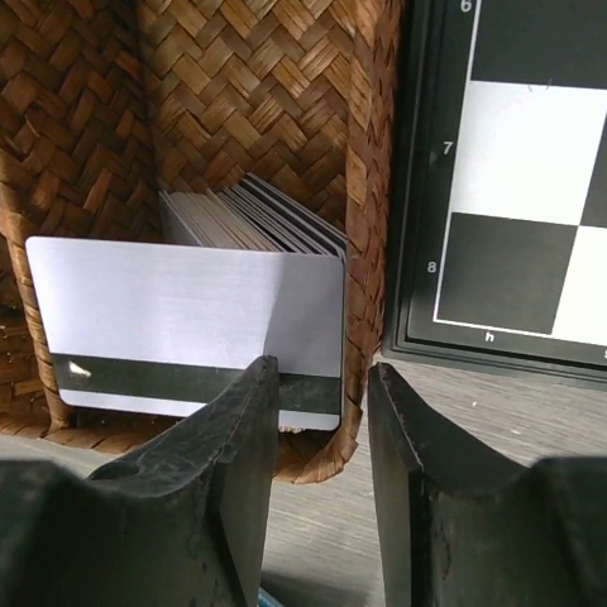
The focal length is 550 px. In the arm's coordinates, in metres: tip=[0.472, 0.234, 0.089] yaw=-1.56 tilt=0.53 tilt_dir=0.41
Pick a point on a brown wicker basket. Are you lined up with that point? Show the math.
Brown wicker basket: pixel (108, 100)
Spot straight below the gripper: (322, 367)
Error right in the picture ≈ -0.093 m
Error up in the picture ≈ 0.065 m
Picture right, in the arm's axes = (cos(yaw), sin(yaw)) = (cos(-1.56), sin(-1.56)) = (0.011, -1.000)
Picture up, in the arm's axes = (-sin(yaw), cos(yaw)) = (1.000, 0.011)
Move = error right · picture right + error up · picture up = -0.093 · (0.011, -1.000) + 0.065 · (1.000, 0.011) = (0.064, 0.094) m
Goal = tip + move = (0.472, 0.234) + (0.064, 0.094) = (0.536, 0.328) m
Distance to move = √(0.064² + 0.094²) = 0.114 m
Lined up (within 0.02 m)? 0.114 ≥ 0.02, so no
